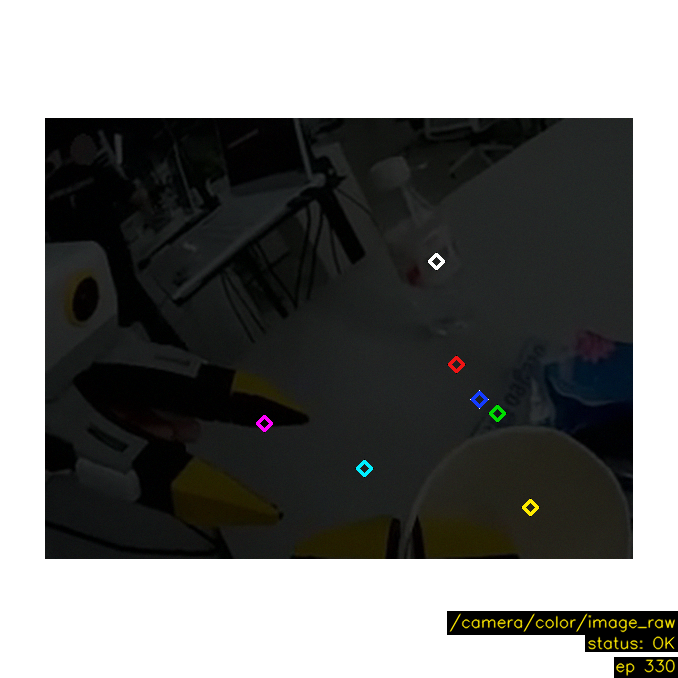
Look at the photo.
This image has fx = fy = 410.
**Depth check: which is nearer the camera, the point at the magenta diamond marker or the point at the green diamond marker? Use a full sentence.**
Comparing how far the point at the magenta diamond marker and the point at the green diamond marker are from the camera, the nearer is the point at the magenta diamond marker.

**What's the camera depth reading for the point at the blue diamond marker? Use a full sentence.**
The distance between the lens and the point at the blue diamond marker is 314 mm.

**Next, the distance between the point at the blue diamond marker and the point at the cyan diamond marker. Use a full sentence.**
The distance from the point at the blue diamond marker to the point at the cyan diamond marker is 108 mm.

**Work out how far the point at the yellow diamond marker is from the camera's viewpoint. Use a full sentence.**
Relative to the camera, the point at the yellow diamond marker sits at a depth of 107 mm.

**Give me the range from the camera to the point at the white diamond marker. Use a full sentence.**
The picture puts the point at the white diamond marker at a depth of 343 mm.

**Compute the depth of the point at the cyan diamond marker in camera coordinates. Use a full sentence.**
In camera coordinates, the point at the cyan diamond marker has a depth of 319 mm.

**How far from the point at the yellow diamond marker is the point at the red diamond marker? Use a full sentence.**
From the point at the red diamond marker to the point at the yellow diamond marker it is 258 mm.

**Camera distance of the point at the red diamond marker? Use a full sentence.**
Measured from the camera, the point at the red diamond marker is 359 mm away.

